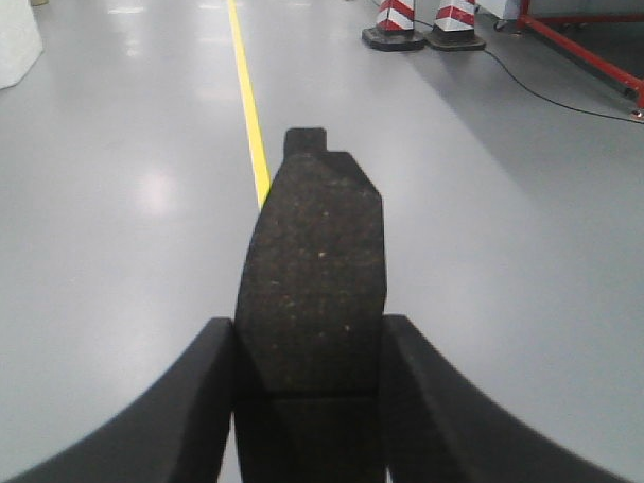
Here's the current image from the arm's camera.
Along the viewing direction, how far away is the point at [521, 349] (metres)? Leave out the unit.
1.42
Depth of the point at [100, 275] from the viewer (metres)? Leave out the unit.
1.58
i need the depth for the point at [141, 456]
I need it in metres. Leave out the unit.
0.07
Is it the point at [142, 313] or the point at [437, 375] that's farther from the camera?
point at [142, 313]
Tell me the distance between the point at [100, 275] and the point at [561, 66]. I need it in metres. Leave out the unit.
2.83
What's the straight distance from the point at [244, 289] over to the point at [142, 313] (metres)? Leave out the unit.
1.44
Need depth of the point at [244, 289] from the camera. I need it in metres. Leave out the unit.
0.13
